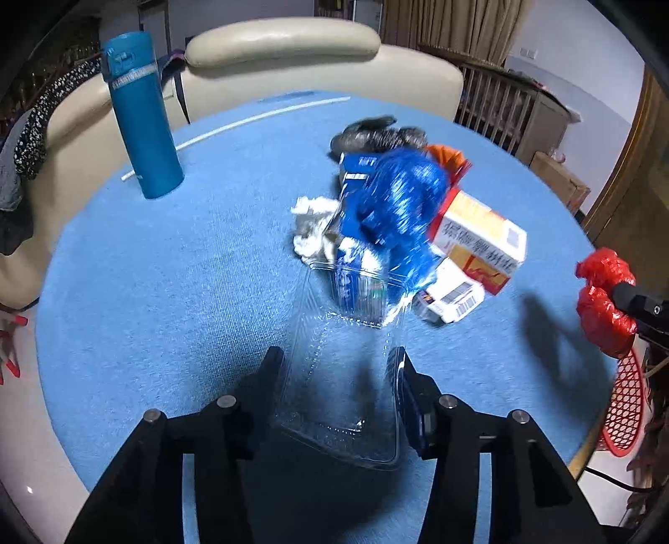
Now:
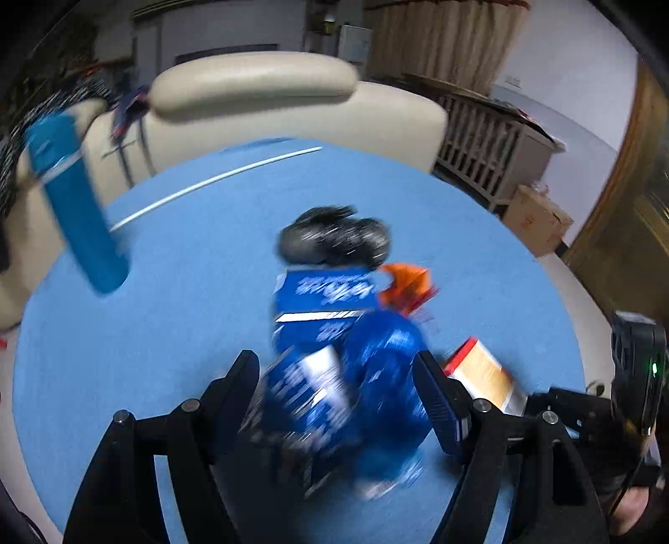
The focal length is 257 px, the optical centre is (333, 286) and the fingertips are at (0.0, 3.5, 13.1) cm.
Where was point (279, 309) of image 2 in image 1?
[344, 173]
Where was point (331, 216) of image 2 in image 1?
[377, 122]
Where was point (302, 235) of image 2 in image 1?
[352, 136]
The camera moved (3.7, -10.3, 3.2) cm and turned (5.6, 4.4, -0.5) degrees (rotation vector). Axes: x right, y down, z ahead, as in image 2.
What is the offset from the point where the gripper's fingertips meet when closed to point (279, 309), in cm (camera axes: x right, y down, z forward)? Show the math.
In image 1: (344, 173)
Lens distortion: too large to triangulate
Estimated depth ~ 20.1 cm
Right of the camera = (x - centre x) * depth / focal length = (279 - 333) * 20.1 / 257 = -4.2 cm
Down from the camera = (y - centre y) * depth / focal length = (309 - 286) * 20.1 / 257 = 1.8 cm
From the fingertips = (right, down, depth) - fingertips = (-4.2, 1.8, 20.1) - (0.0, 3.5, 13.1) = (-4.2, -1.7, 7.0) cm
Between the fingers? no
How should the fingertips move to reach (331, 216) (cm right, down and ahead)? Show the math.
In image 1: (377, 122)
Lens distortion: too large to triangulate
Estimated depth ~ 27.0 cm
Right of the camera ~ -0.2 cm
Down from the camera ~ -7.6 cm
From the fingertips = (right, down, depth) - fingertips = (-0.2, -7.6, 27.0) - (0.0, 3.5, 13.1) = (-0.2, -11.1, 13.9) cm
Between the fingers? no
